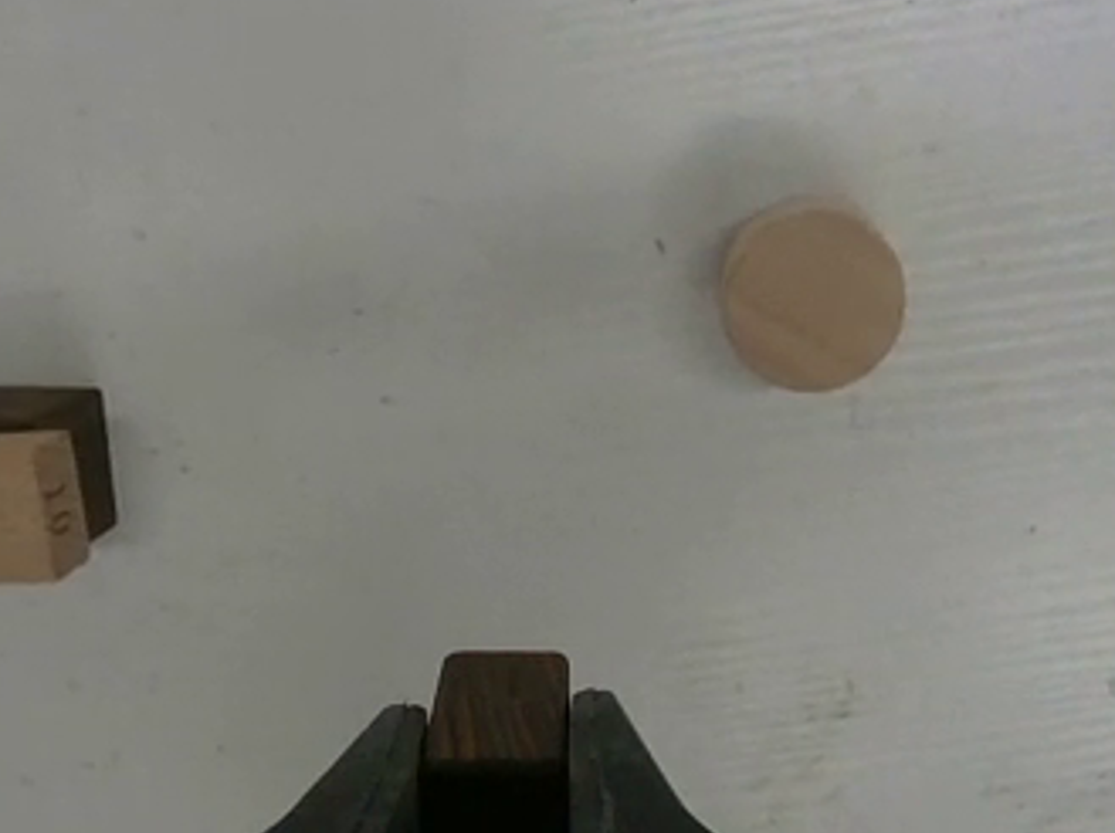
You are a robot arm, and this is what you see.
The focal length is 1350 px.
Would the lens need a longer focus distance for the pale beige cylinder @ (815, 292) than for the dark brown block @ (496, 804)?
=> Yes
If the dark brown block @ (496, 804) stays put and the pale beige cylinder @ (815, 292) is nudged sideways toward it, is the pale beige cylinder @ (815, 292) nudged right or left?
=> Left
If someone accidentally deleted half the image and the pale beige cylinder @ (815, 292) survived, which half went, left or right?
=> Left
